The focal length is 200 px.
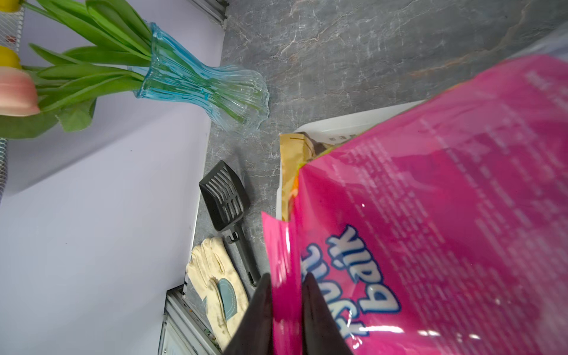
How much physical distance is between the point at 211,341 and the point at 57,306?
0.965ft

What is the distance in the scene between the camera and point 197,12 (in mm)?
456

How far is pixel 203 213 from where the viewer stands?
46.3cm

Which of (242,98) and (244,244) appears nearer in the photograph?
(242,98)

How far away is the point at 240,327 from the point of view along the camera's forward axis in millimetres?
63

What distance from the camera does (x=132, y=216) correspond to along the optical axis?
43.5cm

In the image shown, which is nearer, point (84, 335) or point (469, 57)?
point (469, 57)

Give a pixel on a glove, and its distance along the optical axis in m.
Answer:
[215, 276], 0.418 m

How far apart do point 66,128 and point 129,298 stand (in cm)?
45.5

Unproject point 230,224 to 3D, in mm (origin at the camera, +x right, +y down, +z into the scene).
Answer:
(-105, 91, 384)

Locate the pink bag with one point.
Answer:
(445, 215)

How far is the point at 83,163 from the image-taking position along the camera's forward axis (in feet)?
1.181

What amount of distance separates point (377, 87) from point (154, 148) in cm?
45.2

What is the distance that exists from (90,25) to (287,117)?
24.6 cm

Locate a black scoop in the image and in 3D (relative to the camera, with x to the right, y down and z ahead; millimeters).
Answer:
(226,196), at (-118, 43, 404)

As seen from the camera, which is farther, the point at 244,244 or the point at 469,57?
the point at 244,244

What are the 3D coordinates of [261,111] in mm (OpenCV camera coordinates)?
(-40, -102, 349)

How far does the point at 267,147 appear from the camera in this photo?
0.357 meters

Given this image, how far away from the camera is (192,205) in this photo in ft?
1.746

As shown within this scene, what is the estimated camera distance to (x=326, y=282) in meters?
0.119
